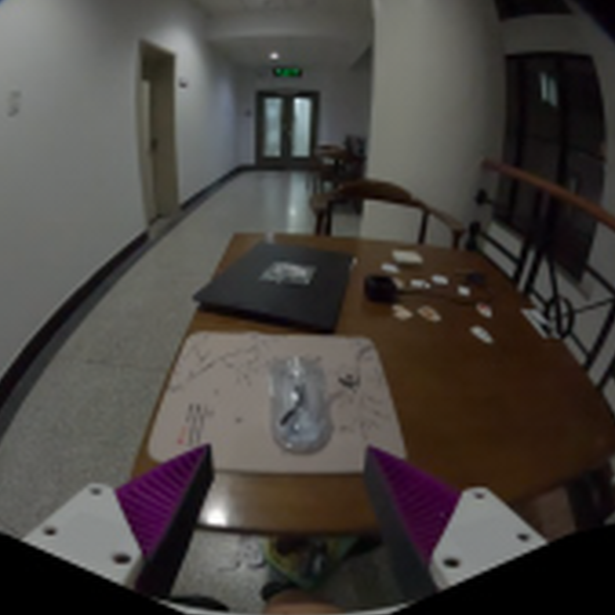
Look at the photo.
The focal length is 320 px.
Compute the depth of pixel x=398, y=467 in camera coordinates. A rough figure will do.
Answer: About 12cm.
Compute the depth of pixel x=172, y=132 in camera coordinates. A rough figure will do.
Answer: About 301cm.
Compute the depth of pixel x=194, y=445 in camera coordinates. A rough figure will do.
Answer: About 28cm.
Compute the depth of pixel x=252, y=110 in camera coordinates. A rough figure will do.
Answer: About 602cm.
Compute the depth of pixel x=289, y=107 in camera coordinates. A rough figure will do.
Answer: About 600cm.
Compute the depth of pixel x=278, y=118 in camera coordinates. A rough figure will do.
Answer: About 614cm.
